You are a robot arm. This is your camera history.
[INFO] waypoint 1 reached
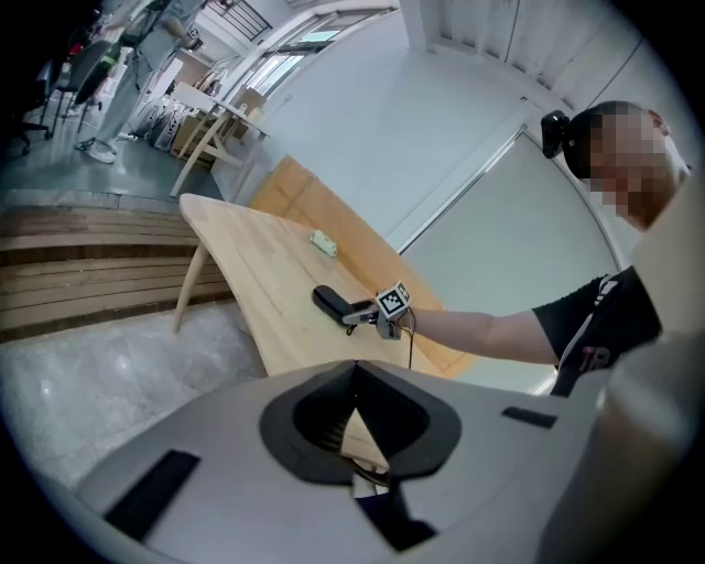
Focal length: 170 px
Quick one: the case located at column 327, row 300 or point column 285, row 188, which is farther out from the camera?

Point column 285, row 188 is the farther one.

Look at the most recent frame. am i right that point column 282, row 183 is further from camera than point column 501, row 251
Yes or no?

Yes

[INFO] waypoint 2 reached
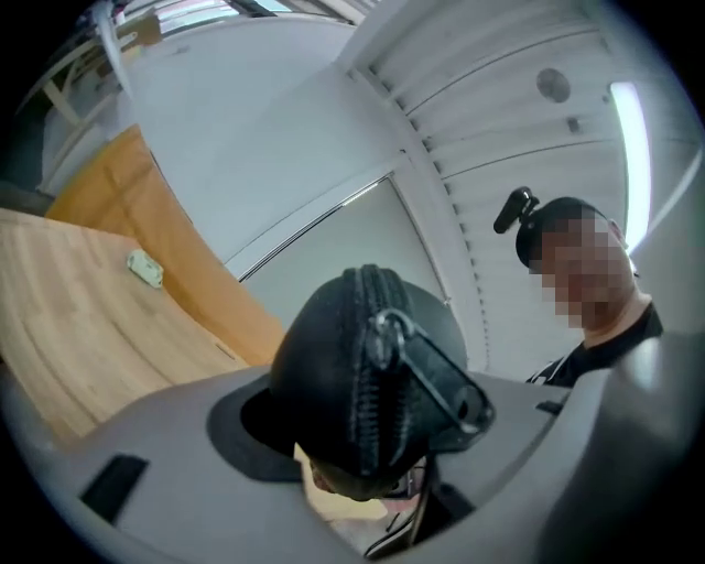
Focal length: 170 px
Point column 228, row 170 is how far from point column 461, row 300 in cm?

Approximately 268.2 centimetres.

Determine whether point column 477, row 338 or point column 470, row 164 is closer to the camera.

The nearer one is point column 470, row 164.

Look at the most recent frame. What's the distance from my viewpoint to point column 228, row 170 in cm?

64.4 centimetres.

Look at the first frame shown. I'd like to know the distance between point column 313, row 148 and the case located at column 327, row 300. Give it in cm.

Roughly 126.6 centimetres in a straight line.

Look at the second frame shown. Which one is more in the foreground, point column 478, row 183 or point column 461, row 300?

Point column 478, row 183, by the look of it.

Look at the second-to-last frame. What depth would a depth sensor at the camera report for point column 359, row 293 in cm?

Roughly 82.0 centimetres.

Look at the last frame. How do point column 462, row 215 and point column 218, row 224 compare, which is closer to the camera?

Point column 218, row 224 is closer.

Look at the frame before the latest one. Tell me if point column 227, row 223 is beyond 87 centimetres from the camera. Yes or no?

No

